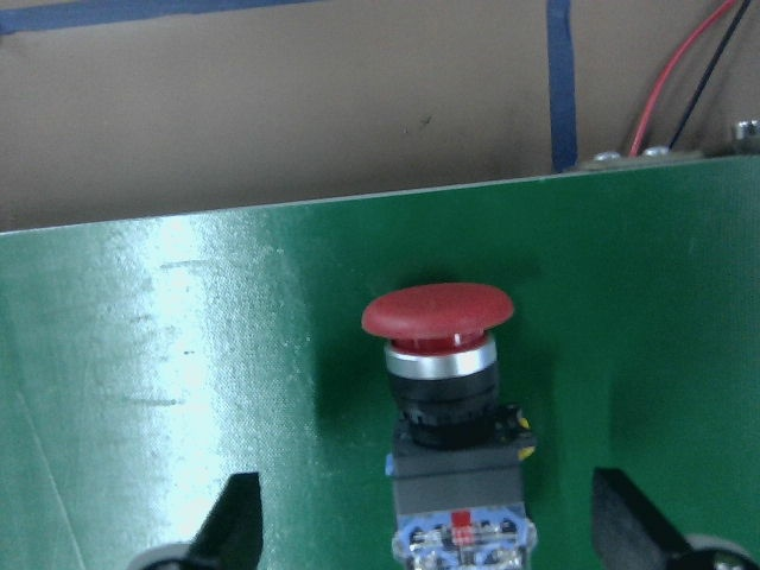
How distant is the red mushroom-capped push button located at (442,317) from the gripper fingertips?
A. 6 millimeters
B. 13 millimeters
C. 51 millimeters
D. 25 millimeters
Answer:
C.
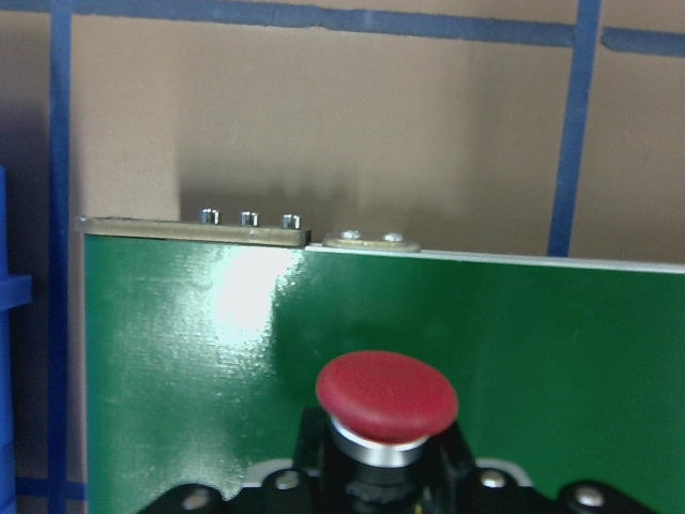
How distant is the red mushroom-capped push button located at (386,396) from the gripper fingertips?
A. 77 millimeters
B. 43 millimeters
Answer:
B.
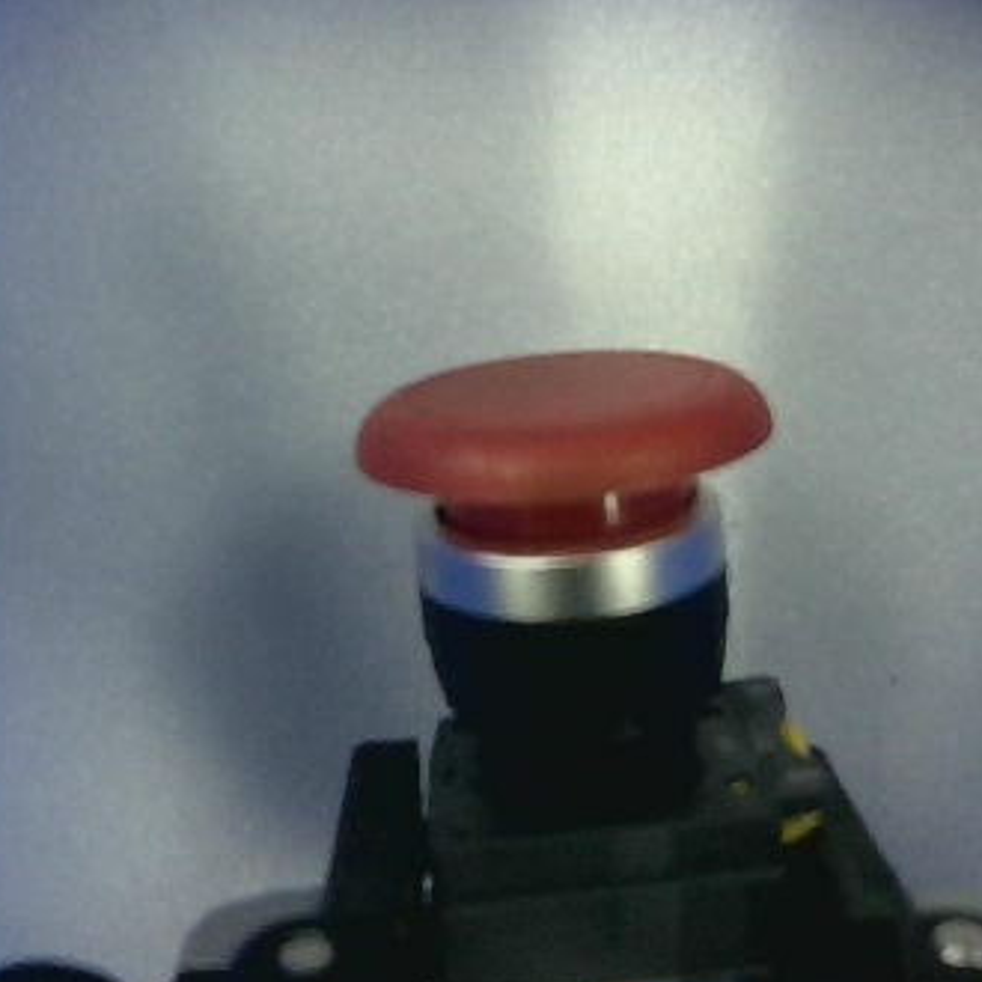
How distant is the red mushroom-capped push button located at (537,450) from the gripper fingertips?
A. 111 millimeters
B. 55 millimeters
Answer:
B.
